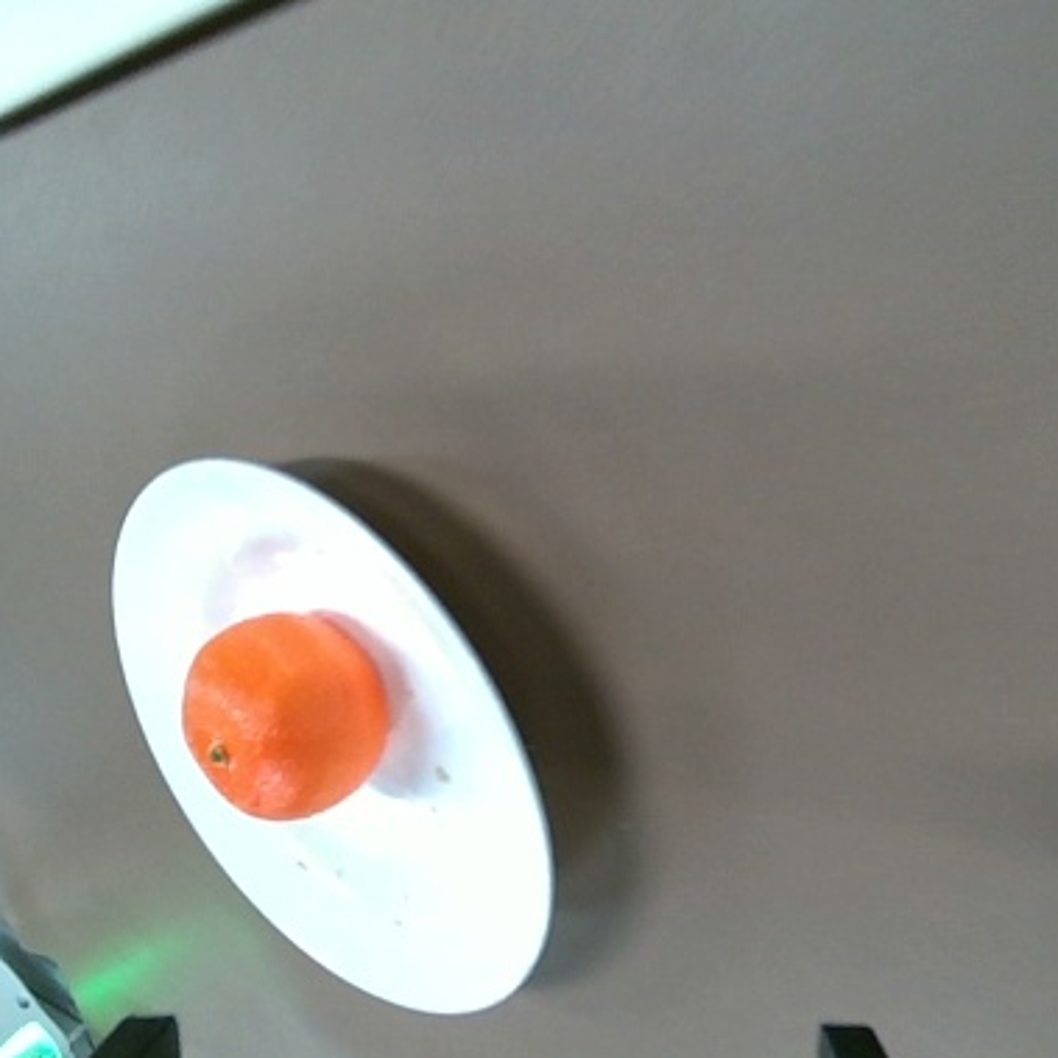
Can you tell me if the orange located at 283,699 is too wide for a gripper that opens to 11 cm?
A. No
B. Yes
A
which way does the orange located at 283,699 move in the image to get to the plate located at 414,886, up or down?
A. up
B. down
B
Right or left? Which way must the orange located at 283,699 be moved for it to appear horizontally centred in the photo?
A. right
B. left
A
